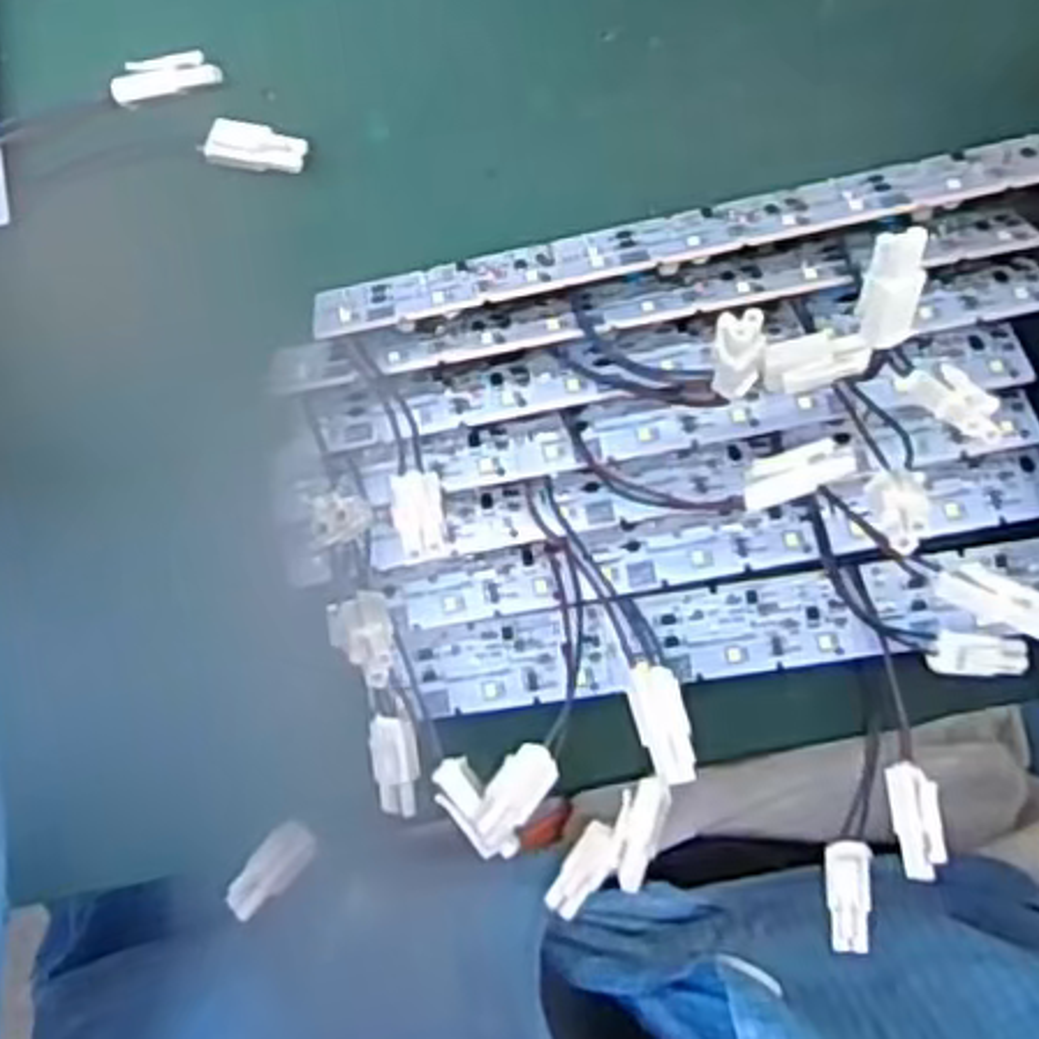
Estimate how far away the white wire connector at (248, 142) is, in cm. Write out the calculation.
Endpoints: (204, 139), (308, 156)
Actual span: about 2.7 cm
Apparent span = sqrt((308 - 204)^2 + (156 - 139)^2) = 105 px
Focal length: about 1320 px
Distance from the camera = focal length * actual span / apparent span = 1320 * 2.7 / 105 = 33.9 cm
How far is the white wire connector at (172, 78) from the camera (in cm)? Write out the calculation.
Endpoints: (108, 92), (219, 67)
Actual span: about 2.9 cm
Apparent span = sqrt((219 - 108)^2 + (92 - 67)^2) = 114 px
Distance from the camera = focal length * actual span / apparent span = 1320 * 2.9 / 114 = 33.6 cm
